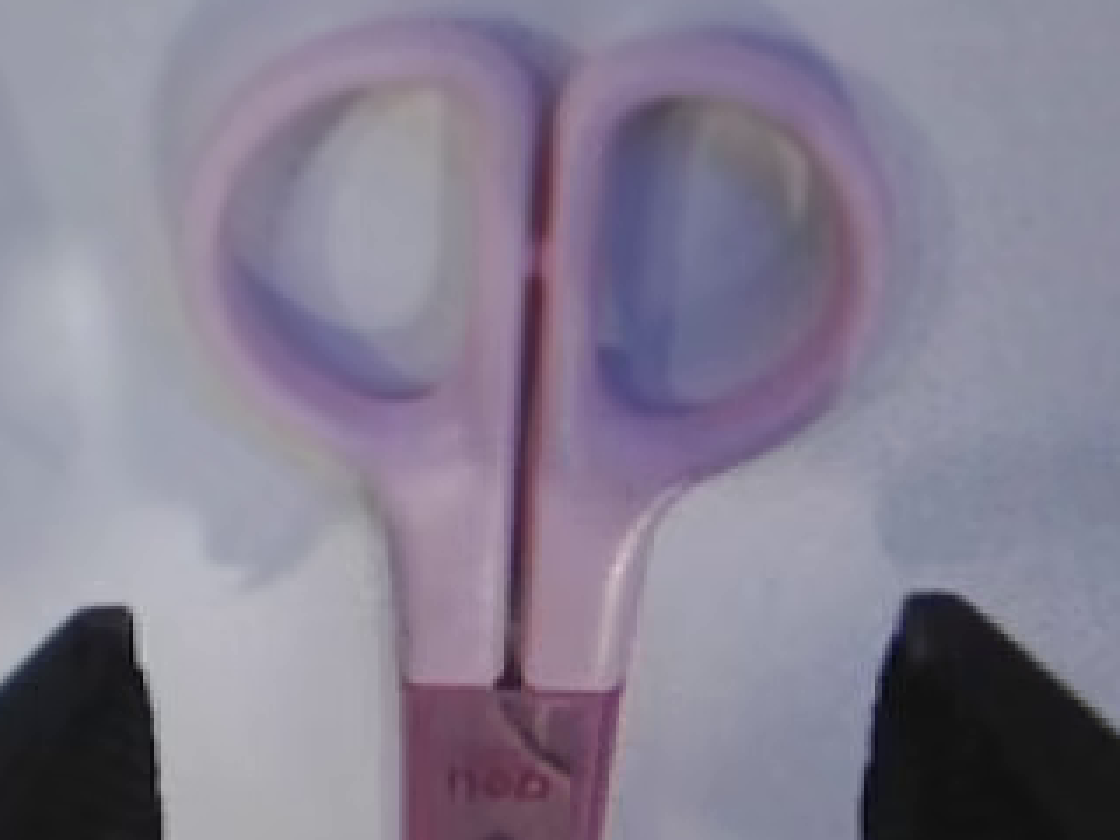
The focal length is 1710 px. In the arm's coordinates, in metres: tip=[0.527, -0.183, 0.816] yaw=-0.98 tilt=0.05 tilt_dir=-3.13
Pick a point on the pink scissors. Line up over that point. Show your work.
Pink scissors: pixel (523, 456)
Where the gripper would land: (509, 505)
Offset right in the image ≈ 0.001 m
Offset up in the image ≈ 0.004 m
Image right, in the arm's axes = (cos(yaw), sin(yaw)) = (cos(-0.98), sin(-0.98)) = (0.557, -0.830)
Image up, in the arm's axes = (-sin(yaw), cos(yaw)) = (0.830, 0.557)
Move = offset right × image right + offset up × image up = 0.001 × (0.557, -0.830) + 0.004 × (0.830, 0.557) = (0.004, 0.001) m
New position = tip + move = (0.527, -0.183) + (0.004, 0.001) = (0.531, -0.182) m
Distance to move = √(0.004² + 0.001²) = 0.004 m
Lined up to begin with (within 0.02 m)? 0.004 < 0.02, so yes
